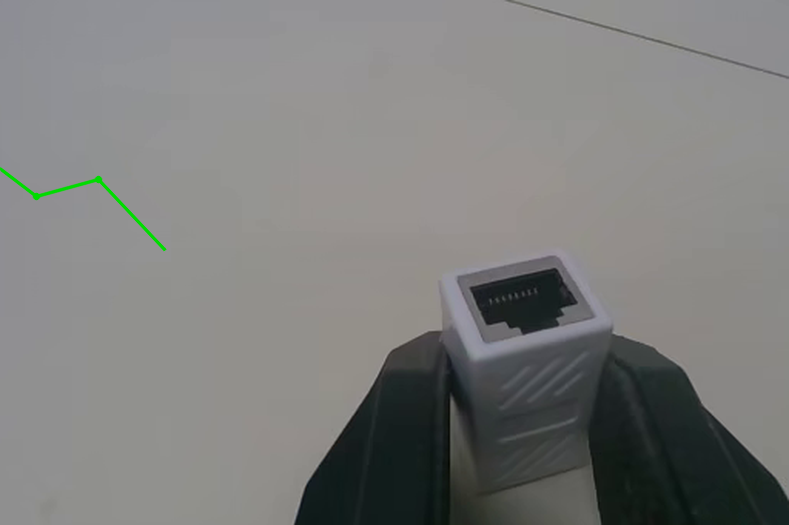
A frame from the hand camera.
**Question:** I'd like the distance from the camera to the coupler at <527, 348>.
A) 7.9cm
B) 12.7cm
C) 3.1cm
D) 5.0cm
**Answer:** A

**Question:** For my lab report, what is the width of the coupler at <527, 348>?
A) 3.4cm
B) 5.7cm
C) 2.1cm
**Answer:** C

